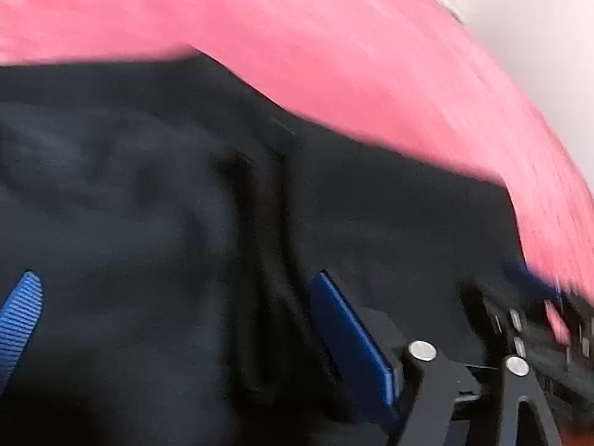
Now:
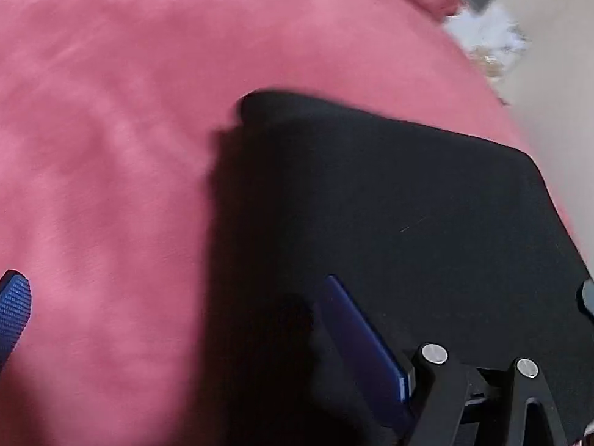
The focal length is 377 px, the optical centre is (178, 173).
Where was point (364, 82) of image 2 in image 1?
[274, 13]
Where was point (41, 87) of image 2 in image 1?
out of view
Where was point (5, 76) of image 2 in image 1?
out of view
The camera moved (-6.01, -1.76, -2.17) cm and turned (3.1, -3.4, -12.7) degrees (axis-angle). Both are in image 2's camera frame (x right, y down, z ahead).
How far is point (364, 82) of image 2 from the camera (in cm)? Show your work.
In image 1: (274, 13)
Lens distortion: too large to triangulate
Depth by eye ≈ 39.5 cm
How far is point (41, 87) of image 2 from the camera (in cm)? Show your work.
In image 1: out of view, so can't triangulate
Depth by eye ≈ 21.4 cm
